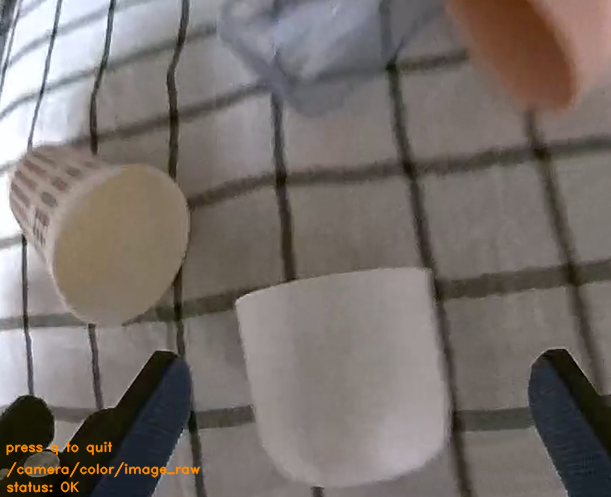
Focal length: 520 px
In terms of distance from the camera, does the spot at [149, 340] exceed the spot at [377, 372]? Yes.
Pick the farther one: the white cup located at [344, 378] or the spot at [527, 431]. The spot at [527, 431].
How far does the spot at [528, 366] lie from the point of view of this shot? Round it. 0.18 m.
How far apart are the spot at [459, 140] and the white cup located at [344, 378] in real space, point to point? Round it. 0.12 m.
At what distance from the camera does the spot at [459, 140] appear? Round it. 0.21 m.
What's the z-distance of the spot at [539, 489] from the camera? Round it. 0.17 m.
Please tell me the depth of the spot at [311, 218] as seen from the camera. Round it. 0.23 m.
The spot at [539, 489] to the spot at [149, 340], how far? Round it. 0.19 m.
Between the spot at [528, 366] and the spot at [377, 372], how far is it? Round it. 0.07 m.
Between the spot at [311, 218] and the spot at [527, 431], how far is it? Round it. 0.13 m.
